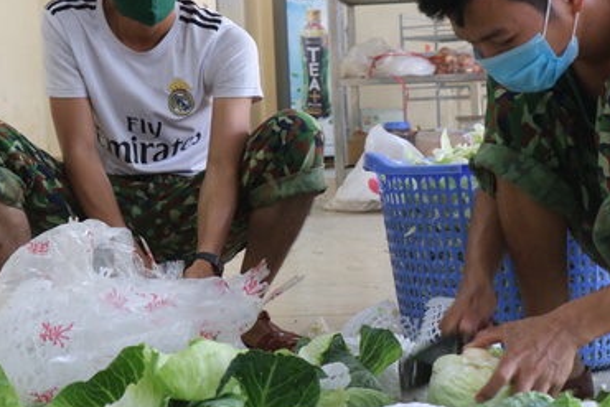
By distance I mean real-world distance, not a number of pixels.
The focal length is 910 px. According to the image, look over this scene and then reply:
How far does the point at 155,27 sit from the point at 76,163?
0.40 meters

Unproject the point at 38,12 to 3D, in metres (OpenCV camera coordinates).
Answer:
(-1.89, -1.36, 6.61)

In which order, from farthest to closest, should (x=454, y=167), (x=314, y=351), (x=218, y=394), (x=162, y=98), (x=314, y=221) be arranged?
(x=314, y=221), (x=162, y=98), (x=454, y=167), (x=314, y=351), (x=218, y=394)

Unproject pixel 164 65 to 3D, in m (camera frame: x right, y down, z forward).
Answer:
(-0.35, -0.34, 2.28)

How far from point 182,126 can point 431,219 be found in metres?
0.70

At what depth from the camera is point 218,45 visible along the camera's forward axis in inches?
88.8

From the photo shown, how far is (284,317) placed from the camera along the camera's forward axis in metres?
2.50

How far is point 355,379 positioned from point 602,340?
2.26 feet

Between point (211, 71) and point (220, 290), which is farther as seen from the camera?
point (211, 71)

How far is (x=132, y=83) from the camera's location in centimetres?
226

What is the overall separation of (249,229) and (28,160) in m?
0.53

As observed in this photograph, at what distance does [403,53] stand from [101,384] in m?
4.70

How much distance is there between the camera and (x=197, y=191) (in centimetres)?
224

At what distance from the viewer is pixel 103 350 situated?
1411 millimetres

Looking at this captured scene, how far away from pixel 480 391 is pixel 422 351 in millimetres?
298

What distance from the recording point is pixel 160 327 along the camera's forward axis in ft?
4.76

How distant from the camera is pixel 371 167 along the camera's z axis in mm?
2106

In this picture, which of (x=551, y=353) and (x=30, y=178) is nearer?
(x=551, y=353)

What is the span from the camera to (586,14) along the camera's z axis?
4.48 feet

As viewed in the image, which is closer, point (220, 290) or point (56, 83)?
point (220, 290)

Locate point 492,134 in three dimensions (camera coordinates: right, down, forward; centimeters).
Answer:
(34, -13, 164)

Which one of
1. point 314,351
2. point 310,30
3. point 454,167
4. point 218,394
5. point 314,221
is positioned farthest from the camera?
point 310,30

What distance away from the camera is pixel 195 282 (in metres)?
1.57
